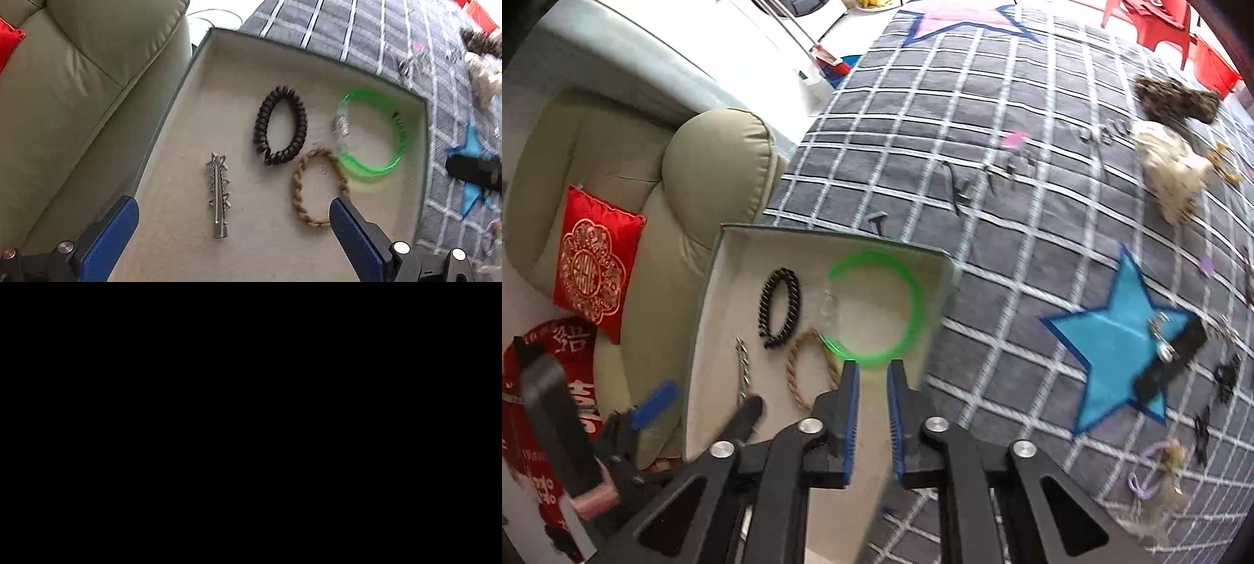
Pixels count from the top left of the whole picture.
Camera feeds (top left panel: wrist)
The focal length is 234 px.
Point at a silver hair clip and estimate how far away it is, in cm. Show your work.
Pixel: (218, 194)
Opposite edges: (217, 154), (221, 239)
Size in the image = sqrt((221 - 217)^2 + (239 - 154)^2) = 85 px
Actual size ≈ 6.5 cm
Depth = focal length * actual size / size in the image = 234 * 6.5 / 85 = 17.9 cm
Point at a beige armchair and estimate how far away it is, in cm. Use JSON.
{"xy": [61, 84], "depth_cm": 31.5}
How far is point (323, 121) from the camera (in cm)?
18.6
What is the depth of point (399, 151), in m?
0.169
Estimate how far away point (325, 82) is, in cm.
19.2
